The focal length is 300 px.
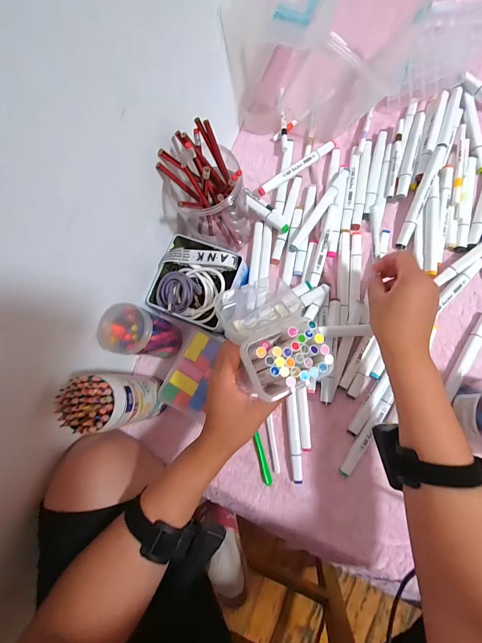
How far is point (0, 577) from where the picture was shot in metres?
0.337

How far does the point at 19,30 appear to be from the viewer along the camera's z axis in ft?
0.781

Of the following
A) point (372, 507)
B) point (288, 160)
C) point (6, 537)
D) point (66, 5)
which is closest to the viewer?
point (66, 5)

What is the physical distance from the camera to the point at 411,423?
312 mm

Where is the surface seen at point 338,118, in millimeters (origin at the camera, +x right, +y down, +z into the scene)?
(166, -347, 518)

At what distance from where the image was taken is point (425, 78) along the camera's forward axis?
46.1 centimetres

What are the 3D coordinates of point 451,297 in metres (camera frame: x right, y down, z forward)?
(0.300, -0.034, 0.433)

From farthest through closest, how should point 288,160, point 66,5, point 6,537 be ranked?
1. point 288,160
2. point 6,537
3. point 66,5

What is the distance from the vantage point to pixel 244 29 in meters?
0.445

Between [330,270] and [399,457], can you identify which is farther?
[330,270]

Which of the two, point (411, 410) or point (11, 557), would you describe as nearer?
point (411, 410)

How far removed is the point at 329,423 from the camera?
1.436 ft

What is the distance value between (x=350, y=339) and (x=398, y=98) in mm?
405

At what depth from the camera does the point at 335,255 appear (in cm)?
47.2

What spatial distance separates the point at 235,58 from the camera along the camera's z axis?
452 mm

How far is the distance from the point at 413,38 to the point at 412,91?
6.7 centimetres

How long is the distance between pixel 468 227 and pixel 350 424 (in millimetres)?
336

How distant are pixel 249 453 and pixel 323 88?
61.2cm

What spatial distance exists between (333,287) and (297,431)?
0.221 metres

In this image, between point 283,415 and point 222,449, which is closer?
point 222,449

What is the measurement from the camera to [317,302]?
442 mm

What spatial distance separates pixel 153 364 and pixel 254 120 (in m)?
0.464

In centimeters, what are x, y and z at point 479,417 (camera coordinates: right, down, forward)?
(28.7, 11.5, 36.6)
